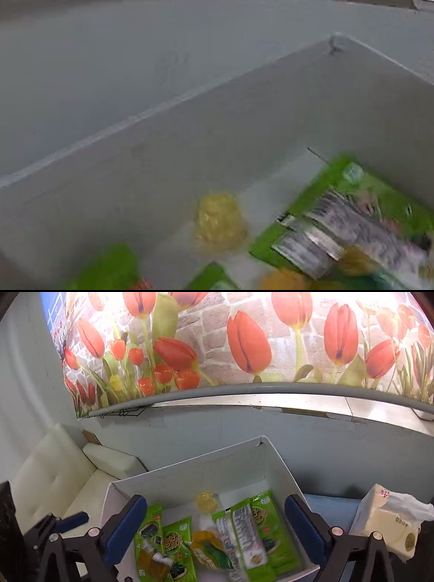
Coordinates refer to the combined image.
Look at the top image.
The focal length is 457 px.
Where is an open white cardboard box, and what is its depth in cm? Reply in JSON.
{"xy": [168, 161], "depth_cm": 26.6}
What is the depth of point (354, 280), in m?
0.273
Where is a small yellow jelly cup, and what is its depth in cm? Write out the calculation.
Pixel: (220, 221)
Edges: (212, 193), (225, 251)
Span in the image = √((225 - 212)² + (251 - 193)²) = 59 px
True span ≈ 4.1 cm
Depth = focal length × true span / span in the image = 457 × 4.1 / 59 = 31.8 cm
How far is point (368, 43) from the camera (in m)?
0.421
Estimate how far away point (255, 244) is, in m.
0.316
